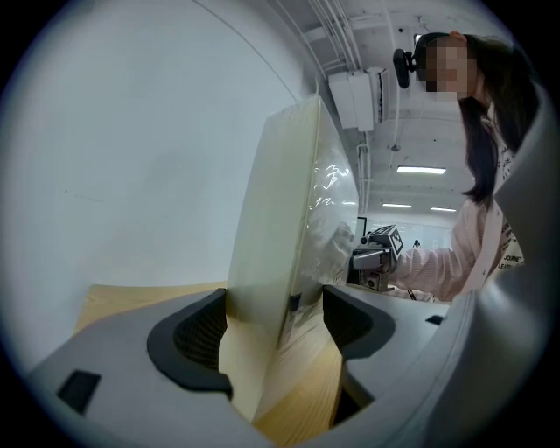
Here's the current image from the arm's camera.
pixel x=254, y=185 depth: 8.7cm
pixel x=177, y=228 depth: 38.3cm
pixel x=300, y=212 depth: 7.0cm
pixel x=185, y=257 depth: 40.9cm
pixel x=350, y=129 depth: 224.4cm
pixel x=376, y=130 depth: 224.3cm
